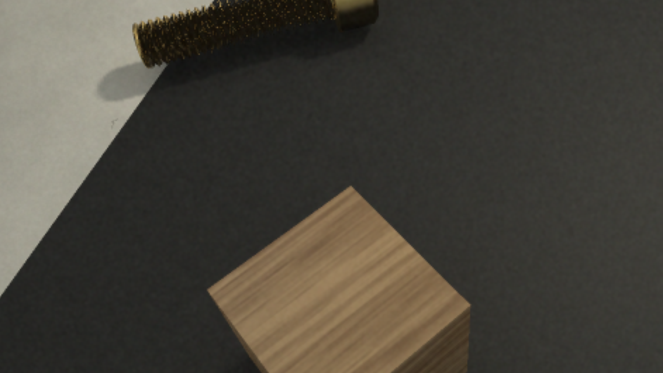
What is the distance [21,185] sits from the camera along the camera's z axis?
27.8cm

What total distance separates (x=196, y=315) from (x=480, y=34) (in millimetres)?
160

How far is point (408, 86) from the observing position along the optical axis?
0.916ft

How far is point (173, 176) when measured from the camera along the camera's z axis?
0.270 metres

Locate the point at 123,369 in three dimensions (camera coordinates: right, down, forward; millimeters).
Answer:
(-66, 58, 229)

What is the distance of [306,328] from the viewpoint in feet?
0.579

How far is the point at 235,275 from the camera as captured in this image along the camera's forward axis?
0.615 feet

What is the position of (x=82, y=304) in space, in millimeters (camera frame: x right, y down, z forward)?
(-84, 40, 245)

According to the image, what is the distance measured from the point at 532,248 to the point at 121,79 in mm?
184

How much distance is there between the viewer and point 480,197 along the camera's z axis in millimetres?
246

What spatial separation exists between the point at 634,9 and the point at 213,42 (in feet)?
0.573

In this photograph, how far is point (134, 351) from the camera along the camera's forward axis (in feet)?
0.762

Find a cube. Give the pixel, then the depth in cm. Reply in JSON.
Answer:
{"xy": [348, 315], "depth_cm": 17.7}

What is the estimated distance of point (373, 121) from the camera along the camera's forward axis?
27.2 centimetres
